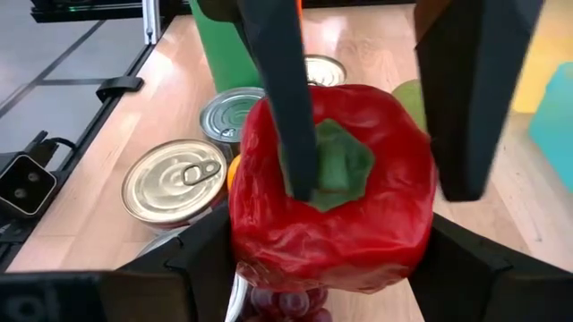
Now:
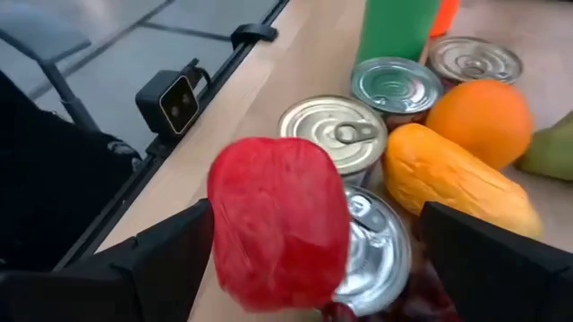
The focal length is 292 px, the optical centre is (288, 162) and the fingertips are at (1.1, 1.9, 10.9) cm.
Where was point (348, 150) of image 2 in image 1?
[195, 191]
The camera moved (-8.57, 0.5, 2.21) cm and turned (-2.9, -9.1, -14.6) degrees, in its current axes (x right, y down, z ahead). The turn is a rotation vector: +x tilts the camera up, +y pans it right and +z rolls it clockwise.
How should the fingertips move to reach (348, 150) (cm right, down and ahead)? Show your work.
Same point in image 1: (195, 191)
Lens distortion: small
Corrected for the turn = (195, 191) rotated by (2.9, 9.1, 14.6) degrees = (241, 158)
Parallax in x = 241 - 348 = -107 px
Pixels from centre = 241 - 288 = -47 px
Depth = (focal length * move right - pixels from centre * move ahead) / parallax = (292 * (-8.57) - (-47) * 2.21) / (-107) = (-2502.44 - (-103.87)) / (-107) = -2398.57 / (-107) = 22.4 cm
Right of the camera = (x - centre x) * depth / focal length = (348 - 288) * 22.4 / 292 = 4.6 cm
Down from the camera = (y - centre y) * depth / focal length = (150 - 162) * 22.4 / 292 = -0.9 cm
Offset = (right, down, depth) - fingertips = (4.6, -0.9, 22.4) - (1.1, 1.9, 10.9) = (3.5, -2.8, 11.5) cm
Would the fingertips close on that exact spot? no
